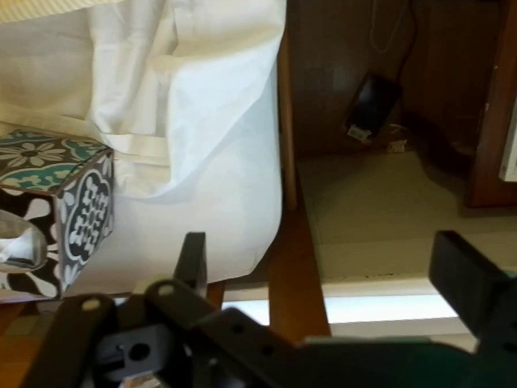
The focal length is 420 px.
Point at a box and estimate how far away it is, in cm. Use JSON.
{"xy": [22, 196], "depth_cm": 35.1}
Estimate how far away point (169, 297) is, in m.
0.11
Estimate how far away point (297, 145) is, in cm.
130.6
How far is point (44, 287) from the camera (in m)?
0.39
